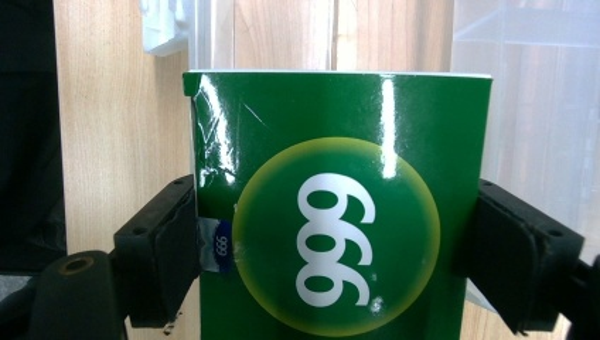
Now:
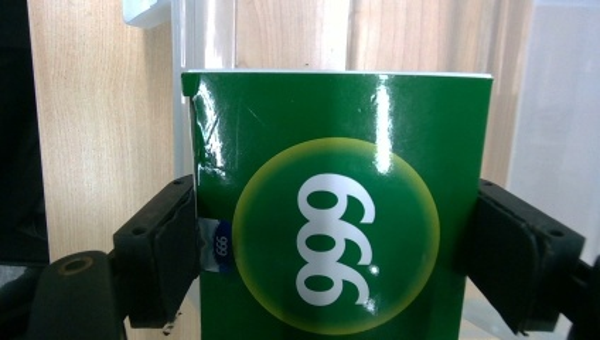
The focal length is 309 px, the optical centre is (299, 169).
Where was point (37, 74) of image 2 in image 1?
[61, 94]
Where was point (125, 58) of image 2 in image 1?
[138, 80]
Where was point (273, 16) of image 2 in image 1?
[266, 42]
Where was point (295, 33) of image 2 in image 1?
[284, 56]
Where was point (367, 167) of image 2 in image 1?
moved
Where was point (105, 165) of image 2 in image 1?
[119, 172]
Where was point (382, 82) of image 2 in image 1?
moved
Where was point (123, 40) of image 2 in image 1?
[137, 64]
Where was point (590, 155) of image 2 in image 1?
[541, 156]
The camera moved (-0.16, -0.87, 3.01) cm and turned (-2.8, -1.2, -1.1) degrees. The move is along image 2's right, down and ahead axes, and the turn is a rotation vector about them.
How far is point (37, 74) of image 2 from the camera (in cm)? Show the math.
Same point in image 1: (61, 94)
Lens distortion: small
Corrected for the turn = (61, 94) rotated by (2.8, 1.2, 1.1) degrees = (70, 75)
Parallax in x = 70 - 37 = 33 px
Pixels from centre = 70 - 299 = -229 px
Depth = (focal length × move right - pixels from centre × move ahead) / parallax = (309 × (-0.16) - (-229) × 3.01) / 33 = (-49.44 - (-689.29)) / 33 = 639.85 / 33 = 19.4 cm
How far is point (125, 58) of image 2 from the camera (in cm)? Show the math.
Same point in image 1: (138, 80)
Lens distortion: small
Corrected for the turn = (138, 80) rotated by (2.8, 1.2, 1.1) degrees = (146, 61)
Parallax in x = 146 - 125 = 21 px
Pixels from centre = 146 - 299 = -153 px
Depth = (focal length × move right - pixels from centre × move ahead) / parallax = (309 × (-0.16) - (-153) × 3.01) / 21 = (-49.44 - (-460.53)) / 21 = 411.09 / 21 = 19.6 cm
